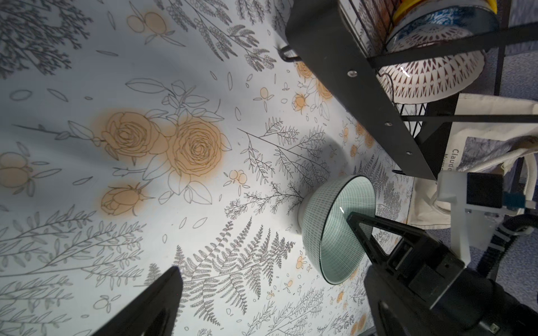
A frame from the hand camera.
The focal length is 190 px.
(1) alignment move for the rack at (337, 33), in m? No need to be exact.
Solution: right: 0.05 m, then up: 0.11 m
(2) Left or right of the claw is the white lattice bowl at (335, 252)?
Solution: right
(3) Does the TCP fall short of the rack after 0.057 m along its heading? (yes/no)
Solution: yes
(4) Along the approach direction, how far is the white lattice bowl at (335, 252) past the fingertips, in m? No need to be exact.
Solution: 0.11 m
